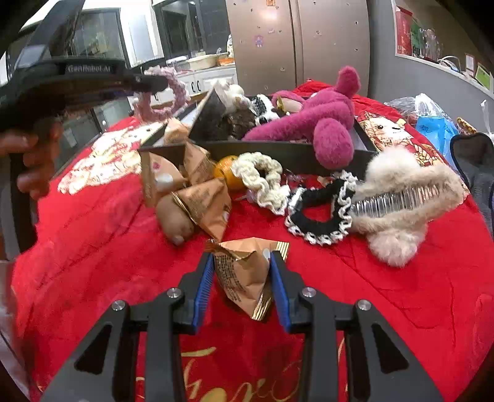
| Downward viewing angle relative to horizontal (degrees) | 44 |
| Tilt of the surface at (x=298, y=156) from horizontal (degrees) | 90 |
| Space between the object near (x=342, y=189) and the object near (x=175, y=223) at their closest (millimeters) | 79 |
